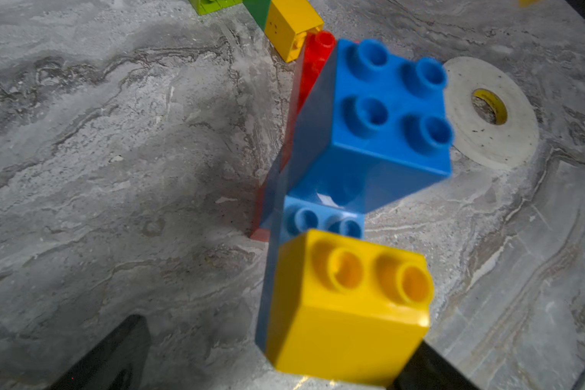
Q1. Tap the blue brick seen at x=373, y=142 on its side nearest the white tape roll. Does it scoot left or right as the camera sees it?
A. left
B. right
A1. A.

Q2. I want to add a text label beside the white tape roll on its side away from the gripper. Should it go to the left or right of the white tape roll?
A. right
B. left
A2. A.

Q3. Suppose someone insists the white tape roll is not closer to the camera than the blue brick seen at x=373, y=142. Are they right or wrong?
A. right
B. wrong
A3. A.

Q4. Would a stick that only spans the distance from the camera to the white tape roll be long enough to touch the blue brick seen at x=373, y=142 from the camera?
A. no
B. yes
A4. B.

